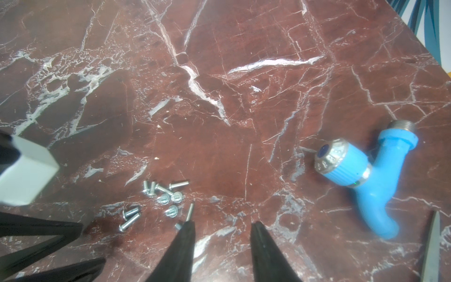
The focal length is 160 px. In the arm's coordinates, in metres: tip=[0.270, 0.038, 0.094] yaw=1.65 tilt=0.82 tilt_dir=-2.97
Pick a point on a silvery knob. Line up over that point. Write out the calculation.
Silvery knob: at (354, 171)
Going straight down, the gripper lands at: (230, 216)
Offset right in the image: about 0.113 m
Offset up in the image: about 0.039 m
Image right, in the arm's axes = (cos(yaw), sin(yaw)) = (cos(1.65), sin(1.65)) = (-0.079, 0.997)
Image up, in the arm's axes = (-sin(yaw), cos(yaw)) = (-0.997, -0.079)
Move = offset right * image right + offset up * image up = 0.113 * (-0.079, 0.997) + 0.039 * (-0.997, -0.079) = (-0.048, 0.110) m
Goal = tip + move = (0.270, 0.038) + (-0.048, 0.110) = (0.222, 0.148) m
Distance to move = sqrt((-0.048)^2 + 0.110^2) = 0.120 m
Already lined up (within 0.02 m)? 0.120 >= 0.02, so no
